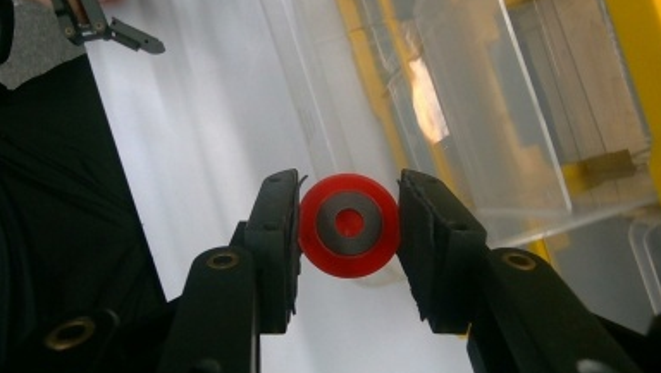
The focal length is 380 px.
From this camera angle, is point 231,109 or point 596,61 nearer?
point 596,61

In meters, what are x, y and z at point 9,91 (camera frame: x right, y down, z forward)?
(-0.433, -0.128, 0.490)

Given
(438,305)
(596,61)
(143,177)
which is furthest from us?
(143,177)

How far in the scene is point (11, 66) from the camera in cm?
100.1

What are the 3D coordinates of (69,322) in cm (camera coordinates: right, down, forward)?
(-4.0, 2.1, 5.6)

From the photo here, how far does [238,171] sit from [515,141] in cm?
30.9

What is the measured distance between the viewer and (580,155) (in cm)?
22.4

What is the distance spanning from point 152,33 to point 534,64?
37.4cm

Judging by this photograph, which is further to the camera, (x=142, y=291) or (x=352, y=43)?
(x=142, y=291)

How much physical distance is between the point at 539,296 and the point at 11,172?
0.539 m

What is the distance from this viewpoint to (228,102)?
40.8 cm

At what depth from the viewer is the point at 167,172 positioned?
0.399m

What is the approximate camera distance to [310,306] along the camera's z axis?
40.9cm

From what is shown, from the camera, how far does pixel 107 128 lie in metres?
0.437

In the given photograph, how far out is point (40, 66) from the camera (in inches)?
39.76

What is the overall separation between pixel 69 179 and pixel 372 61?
1.235 feet

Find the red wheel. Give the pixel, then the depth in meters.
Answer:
(350,226), 0.087 meters

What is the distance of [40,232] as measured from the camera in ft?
1.372
